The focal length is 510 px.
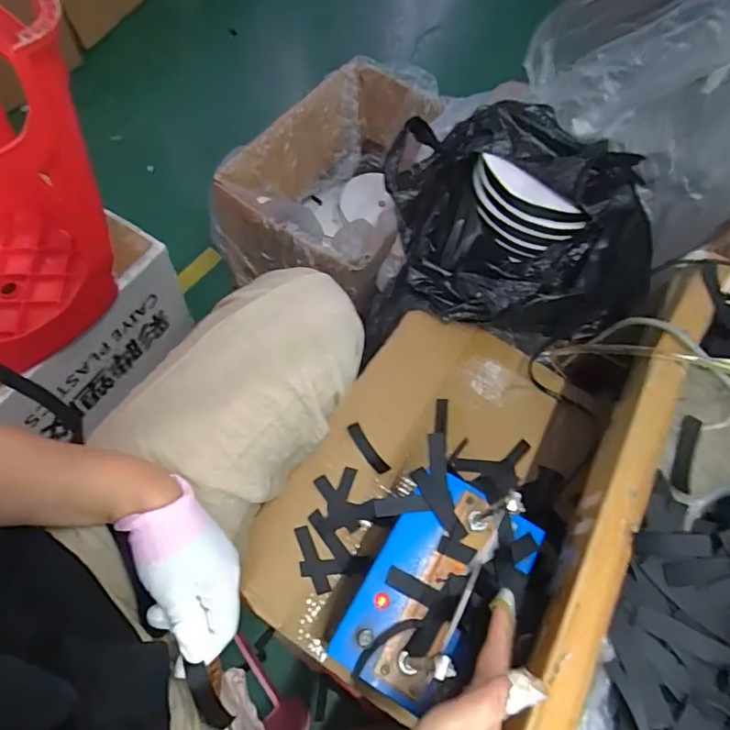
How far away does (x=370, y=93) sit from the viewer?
1115 millimetres

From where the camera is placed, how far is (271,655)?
90.0 cm

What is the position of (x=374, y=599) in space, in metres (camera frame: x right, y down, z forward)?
(0.008, 0.189, 0.413)

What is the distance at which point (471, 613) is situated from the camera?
0.40m

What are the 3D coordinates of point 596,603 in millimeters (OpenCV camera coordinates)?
(155, 160, 344)

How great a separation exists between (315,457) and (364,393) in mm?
100

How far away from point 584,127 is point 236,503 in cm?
58.1

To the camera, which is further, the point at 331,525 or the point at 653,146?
the point at 653,146

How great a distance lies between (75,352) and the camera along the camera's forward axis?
83.1 cm

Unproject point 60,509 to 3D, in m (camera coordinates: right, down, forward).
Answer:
(-0.217, 0.103, 0.366)

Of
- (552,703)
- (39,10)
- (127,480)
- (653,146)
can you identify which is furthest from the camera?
(653,146)

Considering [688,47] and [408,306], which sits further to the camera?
[408,306]

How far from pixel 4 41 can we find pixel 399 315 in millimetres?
576

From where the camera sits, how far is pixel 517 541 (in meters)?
0.44

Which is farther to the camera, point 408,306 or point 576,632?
point 408,306

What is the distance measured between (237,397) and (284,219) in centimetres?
59.0

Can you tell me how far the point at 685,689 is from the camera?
33.7 centimetres

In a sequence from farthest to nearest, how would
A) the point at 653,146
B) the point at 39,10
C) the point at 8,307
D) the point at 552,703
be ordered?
1. the point at 8,307
2. the point at 653,146
3. the point at 39,10
4. the point at 552,703

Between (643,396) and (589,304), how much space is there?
0.733 feet

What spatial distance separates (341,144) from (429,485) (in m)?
0.95

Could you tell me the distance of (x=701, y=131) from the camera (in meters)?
0.57

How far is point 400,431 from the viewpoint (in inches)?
24.00

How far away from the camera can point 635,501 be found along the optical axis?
378 mm
